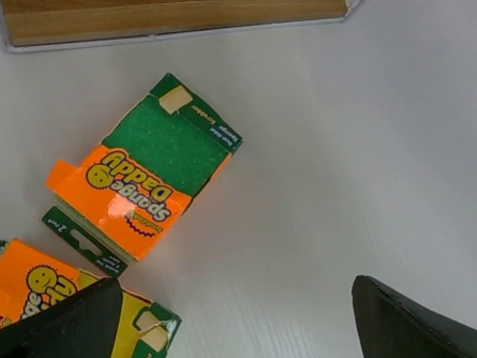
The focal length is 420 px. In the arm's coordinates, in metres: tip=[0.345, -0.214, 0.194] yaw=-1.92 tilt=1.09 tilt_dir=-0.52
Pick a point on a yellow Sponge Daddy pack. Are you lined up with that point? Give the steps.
Yellow Sponge Daddy pack: at (20, 281)
Spot straight below the gripper: (166, 302)
Error right in the picture ≈ -0.093 m
Error up in the picture ≈ 0.010 m
Picture right, in the arm's axes = (cos(yaw), sin(yaw)) = (cos(-1.92), sin(-1.92)) = (-0.342, -0.940)
Picture up, in the arm's axes = (-sin(yaw), cos(yaw)) = (0.940, -0.342)
Move = error right × picture right + error up × picture up = -0.093 × (-0.342, -0.940) + 0.010 × (0.940, -0.342) = (0.041, 0.084) m
Goal = tip + move = (0.345, -0.214) + (0.041, 0.084) = (0.386, -0.130) m
Length of the move = √(0.041² + 0.084²) = 0.093 m
Lined up (within 0.02 m)? 0.093 ≥ 0.02, so no
